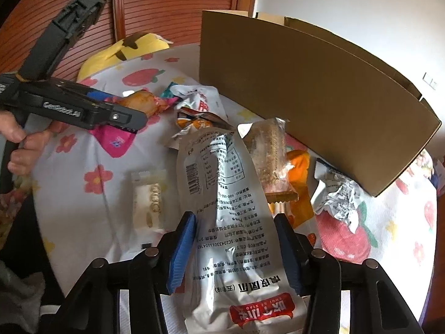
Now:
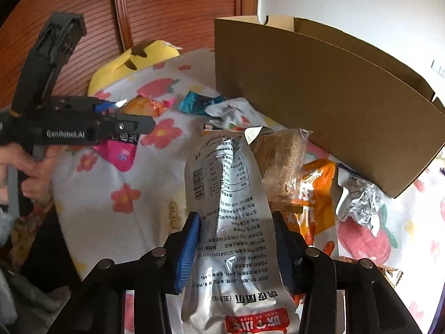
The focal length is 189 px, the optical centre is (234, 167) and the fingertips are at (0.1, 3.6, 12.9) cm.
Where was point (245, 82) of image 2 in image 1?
[228, 74]
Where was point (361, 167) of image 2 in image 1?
[341, 163]
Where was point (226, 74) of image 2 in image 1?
[210, 67]
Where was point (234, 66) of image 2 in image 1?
[219, 57]
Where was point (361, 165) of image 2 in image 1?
[341, 161]
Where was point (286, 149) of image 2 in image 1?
[267, 138]
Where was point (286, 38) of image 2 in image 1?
[275, 33]
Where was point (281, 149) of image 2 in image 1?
[261, 138]
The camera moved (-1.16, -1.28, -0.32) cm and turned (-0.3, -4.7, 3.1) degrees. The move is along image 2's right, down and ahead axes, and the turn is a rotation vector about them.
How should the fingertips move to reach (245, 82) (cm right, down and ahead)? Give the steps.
Match in image 1: (228, 74)
Lens distortion: too large to triangulate
Depth by eye ≈ 23.6 cm
Right of the camera ≈ 1.4 cm
Down from the camera ≈ -11.4 cm
Offset = (right, down, depth) - fingertips = (1.4, -11.4, 23.6) - (0.1, 3.6, 12.9) = (1.3, -15.0, 10.7) cm
Between the fingers? no
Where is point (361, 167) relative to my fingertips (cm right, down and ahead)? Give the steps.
Match in image 1: (341, 163)
Lens distortion: too large to triangulate
Depth by eye ≈ 18.5 cm
Right of the camera ≈ 14.9 cm
Down from the camera ≈ 0.0 cm
Offset = (right, down, depth) - fingertips = (14.9, 0.0, 18.5) - (0.1, 3.6, 12.9) = (14.8, -3.6, 5.6) cm
Between the fingers? no
